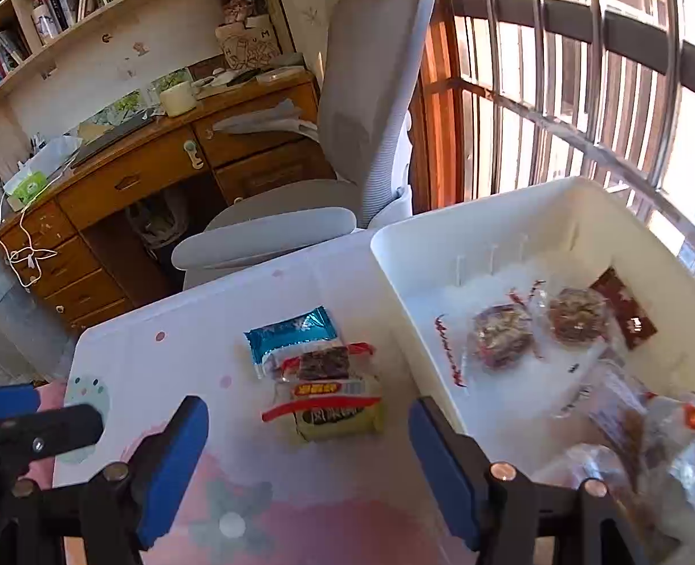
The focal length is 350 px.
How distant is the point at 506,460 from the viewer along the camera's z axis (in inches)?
8.02

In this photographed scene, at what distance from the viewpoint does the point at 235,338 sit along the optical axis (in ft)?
1.06

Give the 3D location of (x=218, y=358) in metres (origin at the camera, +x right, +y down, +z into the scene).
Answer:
(-0.121, 0.072, 0.308)

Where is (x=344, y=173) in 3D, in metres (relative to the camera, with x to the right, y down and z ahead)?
(-0.003, -0.265, 0.819)

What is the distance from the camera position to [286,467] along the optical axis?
0.750ft

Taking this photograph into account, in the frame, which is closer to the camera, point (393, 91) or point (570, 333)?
point (570, 333)

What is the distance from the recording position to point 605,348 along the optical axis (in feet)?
0.72

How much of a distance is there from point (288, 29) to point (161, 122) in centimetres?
49.8

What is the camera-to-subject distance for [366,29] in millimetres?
446

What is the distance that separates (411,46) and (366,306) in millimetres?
299

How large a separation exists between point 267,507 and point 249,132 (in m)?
0.85

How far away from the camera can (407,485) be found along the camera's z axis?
0.21m

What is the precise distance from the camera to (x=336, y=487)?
21.3 centimetres

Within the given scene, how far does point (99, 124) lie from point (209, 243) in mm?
1249

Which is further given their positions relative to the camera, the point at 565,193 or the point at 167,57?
the point at 167,57

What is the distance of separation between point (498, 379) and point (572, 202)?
193 millimetres

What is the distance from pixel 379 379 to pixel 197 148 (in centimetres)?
84.2

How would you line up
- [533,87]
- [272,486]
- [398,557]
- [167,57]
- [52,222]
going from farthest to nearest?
[167,57], [52,222], [533,87], [272,486], [398,557]

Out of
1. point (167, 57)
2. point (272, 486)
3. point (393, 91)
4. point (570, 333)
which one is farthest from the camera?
point (167, 57)

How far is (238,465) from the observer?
0.23 metres

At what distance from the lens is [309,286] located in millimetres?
353

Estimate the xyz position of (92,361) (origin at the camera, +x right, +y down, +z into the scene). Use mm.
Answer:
(-308, 92, 332)
